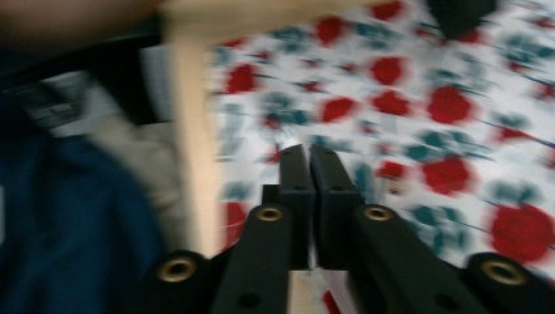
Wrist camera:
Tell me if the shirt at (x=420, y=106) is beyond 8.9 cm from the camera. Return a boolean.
true
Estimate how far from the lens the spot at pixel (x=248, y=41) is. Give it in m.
roughly 0.264 m
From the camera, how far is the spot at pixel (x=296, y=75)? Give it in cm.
roughly 23.5 cm
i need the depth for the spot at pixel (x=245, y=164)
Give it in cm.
roughly 19.9 cm
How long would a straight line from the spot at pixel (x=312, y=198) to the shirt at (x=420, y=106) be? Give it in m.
roughly 0.163 m
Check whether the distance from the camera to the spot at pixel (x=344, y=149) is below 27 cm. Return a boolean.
true
